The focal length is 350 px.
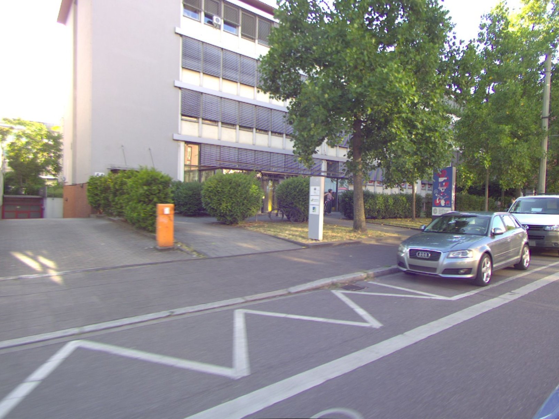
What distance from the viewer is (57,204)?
33.9 m

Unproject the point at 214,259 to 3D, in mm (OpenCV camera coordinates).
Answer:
(-1530, 1147, 8327)

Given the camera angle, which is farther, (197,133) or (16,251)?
(197,133)

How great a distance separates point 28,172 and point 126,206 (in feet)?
134

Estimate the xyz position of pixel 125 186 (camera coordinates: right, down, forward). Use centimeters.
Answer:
(-548, -80, 1265)

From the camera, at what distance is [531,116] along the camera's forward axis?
1987cm

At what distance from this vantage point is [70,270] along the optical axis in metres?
6.85

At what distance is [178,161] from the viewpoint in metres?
23.1

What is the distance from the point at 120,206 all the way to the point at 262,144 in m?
15.3

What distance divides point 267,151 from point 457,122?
13534 mm

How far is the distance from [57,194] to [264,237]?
3086cm

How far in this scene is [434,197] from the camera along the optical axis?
16.9 metres

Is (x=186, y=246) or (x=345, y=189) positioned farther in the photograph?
(x=345, y=189)

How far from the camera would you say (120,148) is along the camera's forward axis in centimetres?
2095

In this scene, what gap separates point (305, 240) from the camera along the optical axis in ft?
37.4

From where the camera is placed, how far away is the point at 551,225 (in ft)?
33.5

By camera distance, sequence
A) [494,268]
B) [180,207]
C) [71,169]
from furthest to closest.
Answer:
1. [71,169]
2. [180,207]
3. [494,268]

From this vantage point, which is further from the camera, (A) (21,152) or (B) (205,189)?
(A) (21,152)

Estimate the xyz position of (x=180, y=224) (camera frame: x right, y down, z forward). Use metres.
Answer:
(-3.87, 0.57, 13.79)

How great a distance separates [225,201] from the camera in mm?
13788

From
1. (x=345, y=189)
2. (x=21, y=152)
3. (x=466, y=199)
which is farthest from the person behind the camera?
(x=21, y=152)

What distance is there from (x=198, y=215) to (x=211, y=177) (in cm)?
442

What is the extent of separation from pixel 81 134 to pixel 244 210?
14.9m
